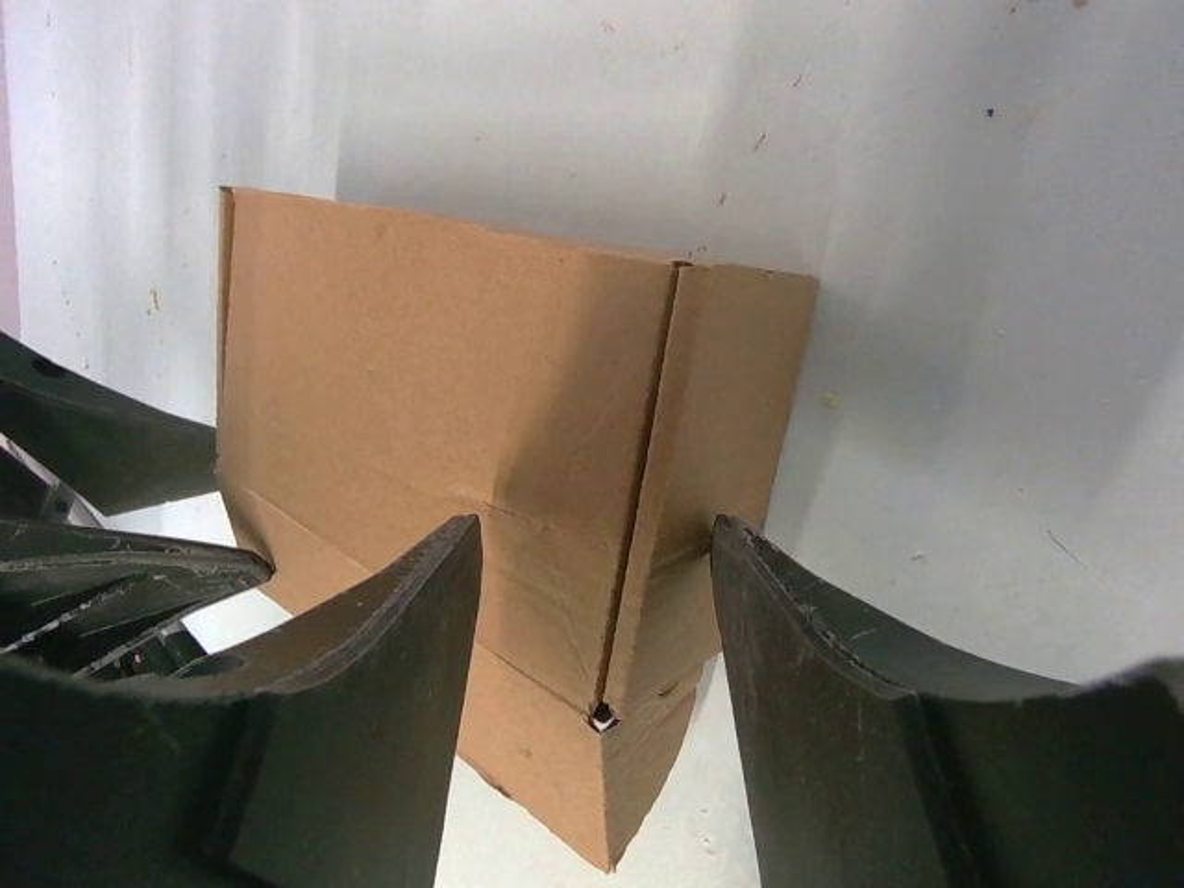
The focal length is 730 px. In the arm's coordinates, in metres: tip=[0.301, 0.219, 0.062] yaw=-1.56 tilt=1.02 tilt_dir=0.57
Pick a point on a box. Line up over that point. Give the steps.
Box: at (444, 389)
Going straight down, the gripper lands at: (594, 530)
Error right in the image ≈ -0.041 m
Error up in the image ≈ 0.029 m
Image right, in the arm's axes = (cos(yaw), sin(yaw)) = (cos(-1.56), sin(-1.56)) = (0.011, -1.000)
Image up, in the arm's axes = (-sin(yaw), cos(yaw)) = (1.000, 0.011)
Move = error right × image right + error up × image up = -0.041 × (0.011, -1.000) + 0.029 × (1.000, 0.011) = (0.029, 0.041) m
Target = tip + move = (0.301, 0.219) + (0.029, 0.041) = (0.330, 0.260) m
Length of the move = √(0.029² + 0.041²) = 0.050 m
Already lined up (within 0.02 m)? 0.050 ≥ 0.02, so no
